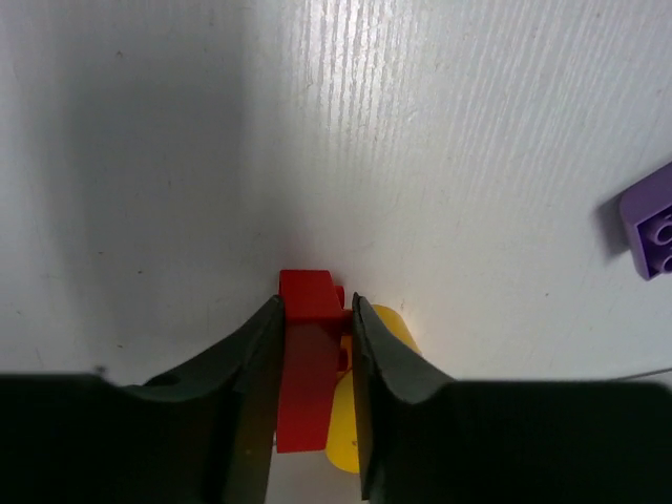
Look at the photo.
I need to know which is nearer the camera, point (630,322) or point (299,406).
point (299,406)
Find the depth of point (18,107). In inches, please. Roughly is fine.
5 inches
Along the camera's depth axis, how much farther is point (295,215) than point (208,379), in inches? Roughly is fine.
3 inches
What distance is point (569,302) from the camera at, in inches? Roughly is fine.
7 inches
